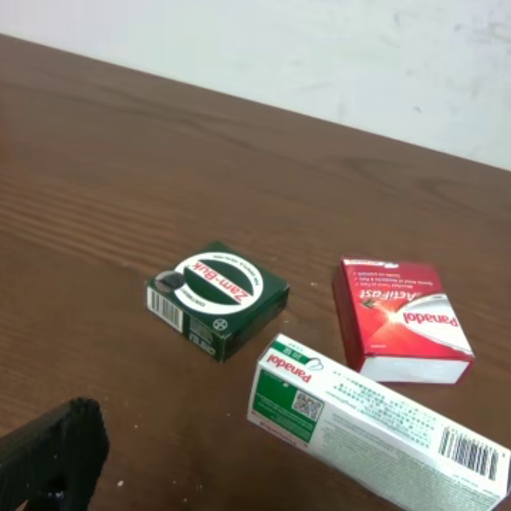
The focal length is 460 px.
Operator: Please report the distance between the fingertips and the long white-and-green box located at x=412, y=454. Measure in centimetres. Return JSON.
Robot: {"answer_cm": 12.5}
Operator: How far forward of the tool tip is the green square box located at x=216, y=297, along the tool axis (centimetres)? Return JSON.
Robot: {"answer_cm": 16.9}
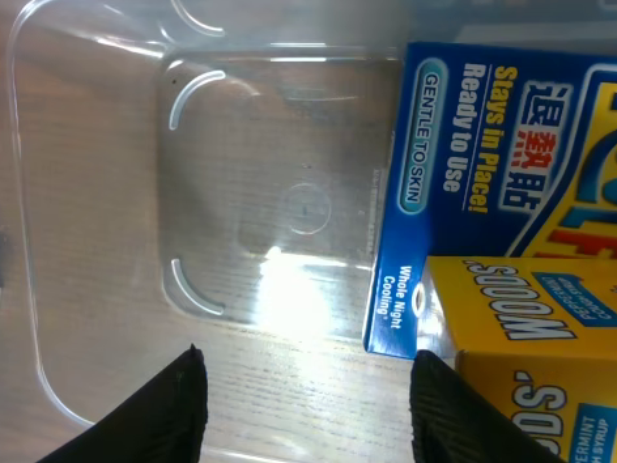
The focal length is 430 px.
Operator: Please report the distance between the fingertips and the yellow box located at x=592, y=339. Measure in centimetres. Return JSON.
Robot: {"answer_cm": 6.4}
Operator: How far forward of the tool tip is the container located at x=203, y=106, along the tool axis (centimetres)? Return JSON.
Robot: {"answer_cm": 10.0}
